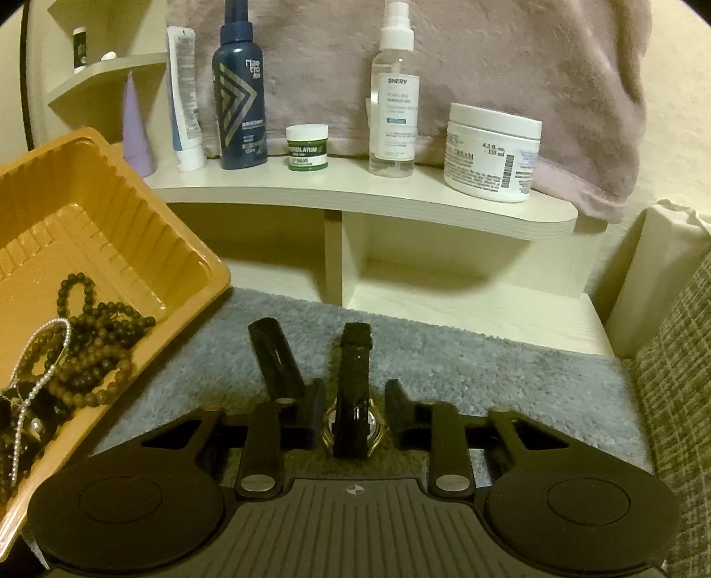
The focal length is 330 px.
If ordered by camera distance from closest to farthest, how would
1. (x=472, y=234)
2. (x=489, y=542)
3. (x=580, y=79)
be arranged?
1. (x=489, y=542)
2. (x=580, y=79)
3. (x=472, y=234)

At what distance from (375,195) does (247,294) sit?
0.135 metres

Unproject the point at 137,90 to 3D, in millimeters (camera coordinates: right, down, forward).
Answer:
(-246, -245, 256)

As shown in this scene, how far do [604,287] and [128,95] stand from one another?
0.532 metres

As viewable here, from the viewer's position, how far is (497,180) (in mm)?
181

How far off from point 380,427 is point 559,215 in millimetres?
173

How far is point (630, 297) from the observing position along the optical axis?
0.259m

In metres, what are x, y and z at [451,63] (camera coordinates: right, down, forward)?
(0.073, -0.179, 0.190)

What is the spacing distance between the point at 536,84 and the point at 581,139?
56 millimetres

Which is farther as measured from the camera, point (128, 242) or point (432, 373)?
point (128, 242)

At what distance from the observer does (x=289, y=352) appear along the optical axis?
20.0cm

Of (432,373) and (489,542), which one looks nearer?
(489,542)

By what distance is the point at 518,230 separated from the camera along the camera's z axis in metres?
0.177

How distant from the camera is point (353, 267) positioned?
0.268 meters

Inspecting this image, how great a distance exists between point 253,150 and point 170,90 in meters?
0.098

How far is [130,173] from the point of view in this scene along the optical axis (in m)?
0.212

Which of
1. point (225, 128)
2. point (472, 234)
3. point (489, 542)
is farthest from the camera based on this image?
point (472, 234)

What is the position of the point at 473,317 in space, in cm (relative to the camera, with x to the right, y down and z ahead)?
(9.9, 1.1, 26.2)

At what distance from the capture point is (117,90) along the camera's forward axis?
26.1 cm

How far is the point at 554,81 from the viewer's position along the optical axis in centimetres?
17.1

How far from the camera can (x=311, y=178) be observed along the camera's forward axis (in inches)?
8.58

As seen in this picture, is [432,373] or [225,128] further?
[225,128]

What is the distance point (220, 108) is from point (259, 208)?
0.391 ft
